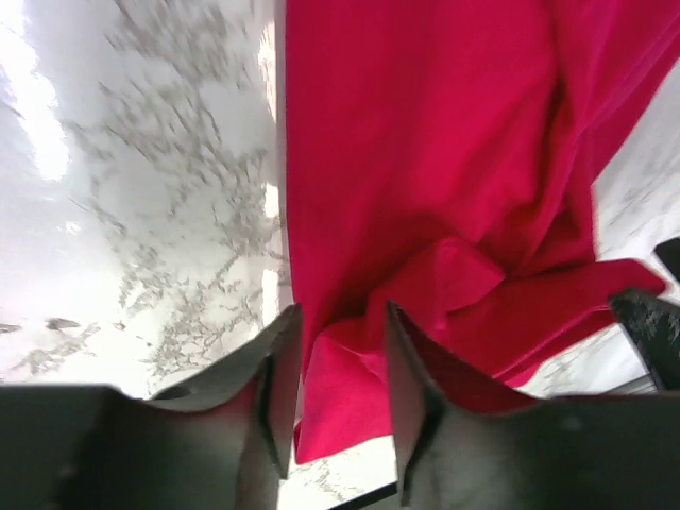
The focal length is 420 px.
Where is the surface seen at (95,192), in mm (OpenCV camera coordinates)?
(-77, -20, 127)

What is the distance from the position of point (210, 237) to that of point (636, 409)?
14.3cm

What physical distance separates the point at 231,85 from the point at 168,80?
0.69 inches

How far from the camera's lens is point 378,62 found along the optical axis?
13.5cm

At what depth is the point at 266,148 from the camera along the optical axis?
0.460ft

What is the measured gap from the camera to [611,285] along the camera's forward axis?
203 millimetres

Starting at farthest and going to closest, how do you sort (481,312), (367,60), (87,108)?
1. (481,312)
2. (367,60)
3. (87,108)

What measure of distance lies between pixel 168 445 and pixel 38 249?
0.119m

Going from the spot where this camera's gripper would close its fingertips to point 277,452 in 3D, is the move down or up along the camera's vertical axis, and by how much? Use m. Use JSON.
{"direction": "down", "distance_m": 0.024}

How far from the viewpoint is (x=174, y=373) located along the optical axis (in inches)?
7.52

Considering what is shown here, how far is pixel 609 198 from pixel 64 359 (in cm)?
29.1

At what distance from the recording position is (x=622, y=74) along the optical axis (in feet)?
0.572

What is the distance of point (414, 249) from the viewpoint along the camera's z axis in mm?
190

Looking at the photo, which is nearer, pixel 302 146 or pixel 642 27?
pixel 302 146

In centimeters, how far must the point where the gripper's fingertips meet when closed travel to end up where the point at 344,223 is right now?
3.7

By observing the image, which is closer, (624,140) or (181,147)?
(181,147)

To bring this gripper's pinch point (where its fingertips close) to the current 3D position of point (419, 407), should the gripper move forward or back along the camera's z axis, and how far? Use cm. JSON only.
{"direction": "back", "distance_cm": 7.7}

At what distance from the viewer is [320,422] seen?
0.209m

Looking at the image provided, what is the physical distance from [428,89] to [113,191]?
0.366 feet

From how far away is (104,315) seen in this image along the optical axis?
6.15 inches

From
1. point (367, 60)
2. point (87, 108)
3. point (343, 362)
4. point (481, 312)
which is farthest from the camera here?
point (481, 312)

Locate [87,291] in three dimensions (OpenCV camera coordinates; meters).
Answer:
(-0.092, 0.012, 0.147)

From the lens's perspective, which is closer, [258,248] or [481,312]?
[258,248]

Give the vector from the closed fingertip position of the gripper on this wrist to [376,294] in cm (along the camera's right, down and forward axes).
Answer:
(1.5, -0.2, 3.6)

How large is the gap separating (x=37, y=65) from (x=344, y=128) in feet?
0.285

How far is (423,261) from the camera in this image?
184mm

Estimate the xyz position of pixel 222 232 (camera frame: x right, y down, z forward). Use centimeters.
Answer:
(-4.6, -0.9, 15.4)
